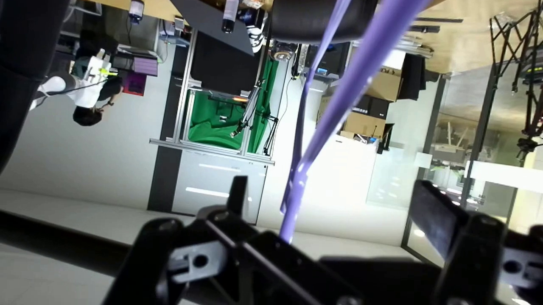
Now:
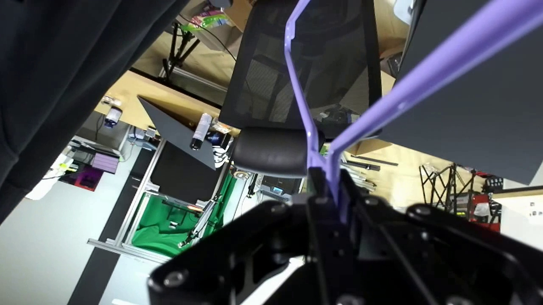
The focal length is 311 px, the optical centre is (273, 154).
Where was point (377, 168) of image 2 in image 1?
[436, 29]
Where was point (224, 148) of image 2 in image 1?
[259, 27]
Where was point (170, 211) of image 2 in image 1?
[217, 106]
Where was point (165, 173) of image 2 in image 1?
[204, 68]
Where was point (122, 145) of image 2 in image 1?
[157, 45]
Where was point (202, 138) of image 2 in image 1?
[233, 18]
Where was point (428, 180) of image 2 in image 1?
[500, 34]
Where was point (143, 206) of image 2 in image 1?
[191, 103]
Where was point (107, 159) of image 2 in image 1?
[146, 62]
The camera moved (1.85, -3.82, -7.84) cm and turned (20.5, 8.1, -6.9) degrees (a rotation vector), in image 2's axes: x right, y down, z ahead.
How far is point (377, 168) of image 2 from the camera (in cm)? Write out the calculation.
Match in image 1: (436, 29)
Lens distortion: small
Without the rotation = (436, 29) rotated by (-20.5, -8.1, 6.9) degrees = (381, 165)
Parallax in x = 381 − 377 = 4 px, too small to triangulate
Depth ≈ 349.4 cm
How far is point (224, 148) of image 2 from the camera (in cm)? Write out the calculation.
Match in image 1: (259, 27)
Lens distortion: small
Without the rotation = (259, 27) rotated by (-20.5, -8.1, 6.9) degrees = (225, 141)
Parallax in y = 141 − 148 = -7 px, too small to triangulate
Depth ≈ 169.3 cm
